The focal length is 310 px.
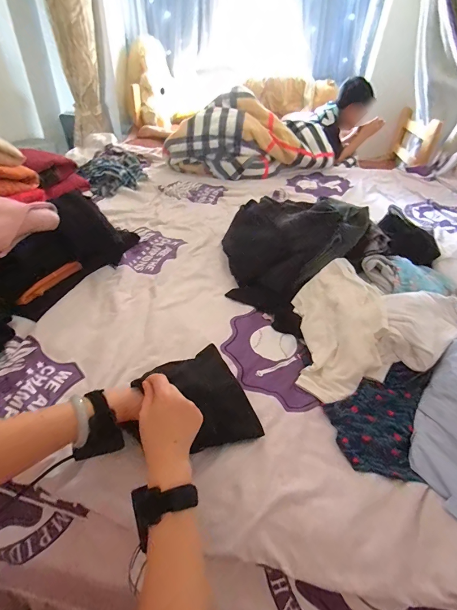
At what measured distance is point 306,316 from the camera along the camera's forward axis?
71.3 centimetres

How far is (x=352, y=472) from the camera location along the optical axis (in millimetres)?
483

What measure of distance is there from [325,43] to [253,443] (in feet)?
8.40

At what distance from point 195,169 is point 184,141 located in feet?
0.43

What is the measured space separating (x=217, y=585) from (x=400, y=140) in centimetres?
216.3

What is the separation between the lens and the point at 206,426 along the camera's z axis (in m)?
0.52

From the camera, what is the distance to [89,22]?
175.8cm

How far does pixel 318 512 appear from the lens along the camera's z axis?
0.44 meters

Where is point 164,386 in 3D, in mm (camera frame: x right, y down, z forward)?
(-86, 110, 424)

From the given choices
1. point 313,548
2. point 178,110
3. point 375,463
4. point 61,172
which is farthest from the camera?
point 178,110

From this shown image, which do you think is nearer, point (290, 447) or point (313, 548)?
point (313, 548)

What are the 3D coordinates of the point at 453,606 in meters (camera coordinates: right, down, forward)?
(0.269, 0.360, 0.375)

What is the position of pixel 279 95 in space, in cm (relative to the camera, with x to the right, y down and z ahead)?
(33.2, -137.3, 205.8)

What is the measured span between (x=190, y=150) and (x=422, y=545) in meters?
1.48

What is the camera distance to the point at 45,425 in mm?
386

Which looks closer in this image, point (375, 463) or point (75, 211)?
point (375, 463)

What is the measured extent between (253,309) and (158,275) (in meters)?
0.28

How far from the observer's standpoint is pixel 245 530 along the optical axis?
1.404 feet

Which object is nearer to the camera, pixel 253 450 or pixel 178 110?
pixel 253 450

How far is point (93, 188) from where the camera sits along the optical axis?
1225mm

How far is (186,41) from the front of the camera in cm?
219.8

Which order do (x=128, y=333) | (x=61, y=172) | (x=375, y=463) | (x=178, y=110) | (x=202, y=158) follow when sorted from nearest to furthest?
(x=375, y=463), (x=128, y=333), (x=61, y=172), (x=202, y=158), (x=178, y=110)

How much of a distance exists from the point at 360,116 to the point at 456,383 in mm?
1687
